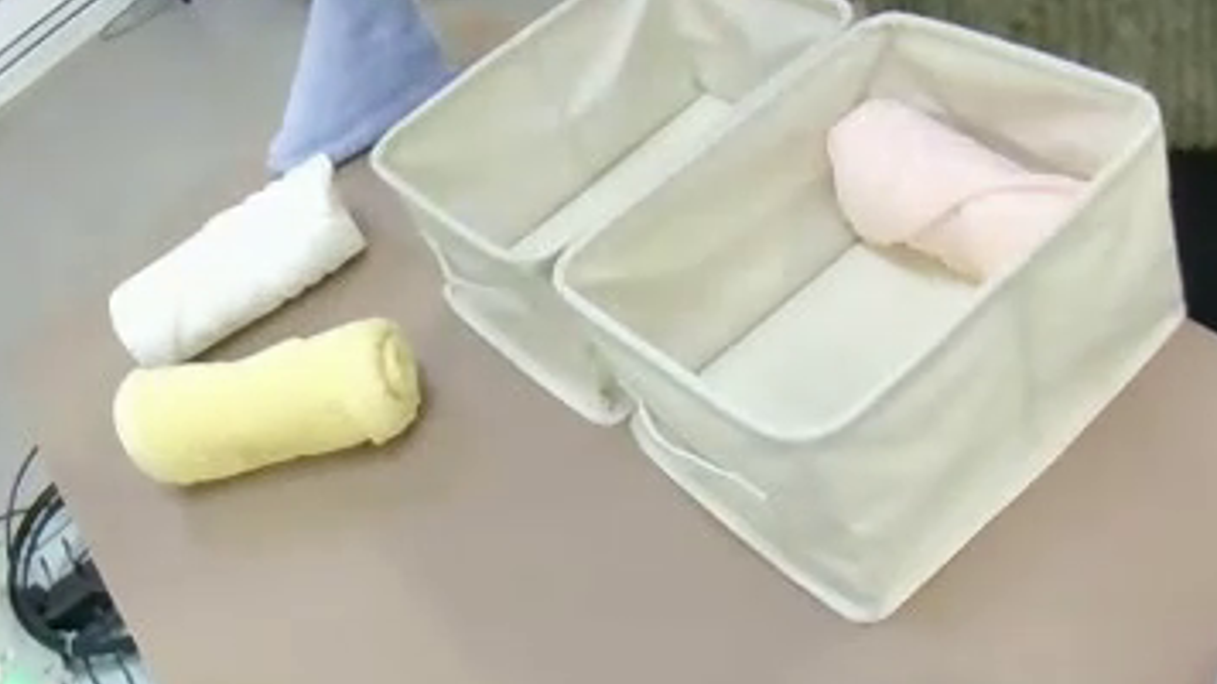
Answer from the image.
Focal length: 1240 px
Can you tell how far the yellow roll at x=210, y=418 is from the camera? About 32.9 inches.
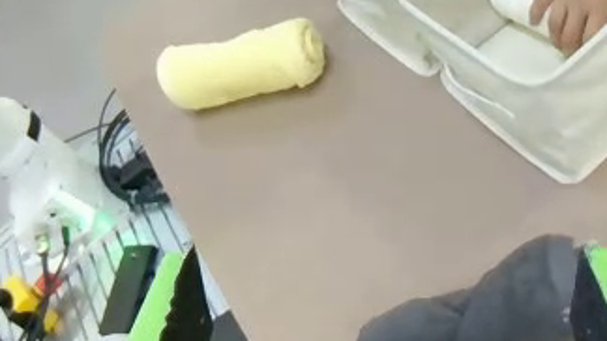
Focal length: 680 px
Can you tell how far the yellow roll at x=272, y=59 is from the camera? About 31.8 inches.
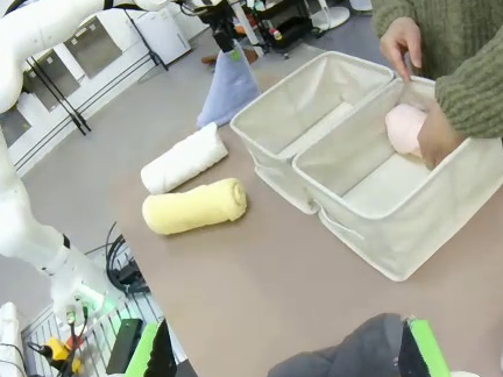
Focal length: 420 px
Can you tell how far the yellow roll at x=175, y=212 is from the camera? About 32.9 inches.
